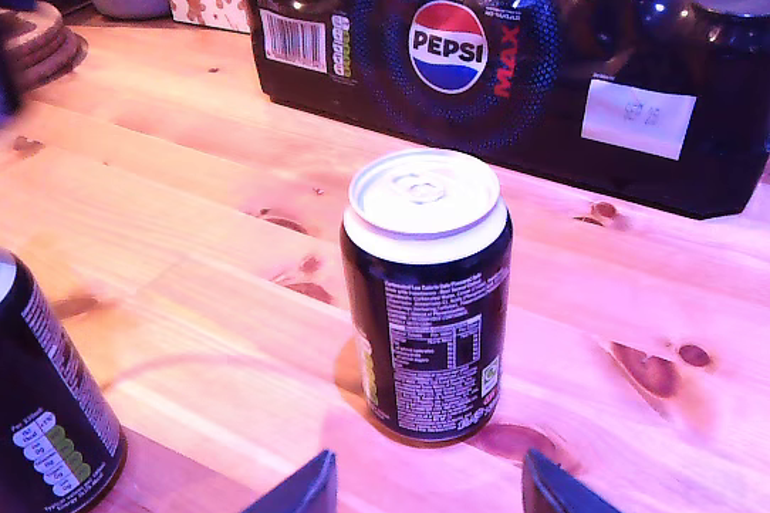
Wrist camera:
Question: Find the true width of the can at (426, 233). (in mm) Use a full sentence.
Answer: The physical width of the can at (426, 233) comes out to 59 mm.

Question: Between the dark shrink-wrapped Pepsi multipack at (644, 97) and the can at (426, 233), which is further from where the shot was taken? Use a full sentence.
Answer: Checking the can at (426, 233) against the dark shrink-wrapped Pepsi multipack at (644, 97), the farther from the camera turns out to be the dark shrink-wrapped Pepsi multipack.

Question: What would a ruler say the can at (426, 233) is, lengthwise in mm? Use a full sentence.
Answer: The actual length of the can at (426, 233) is close to 121 mm.

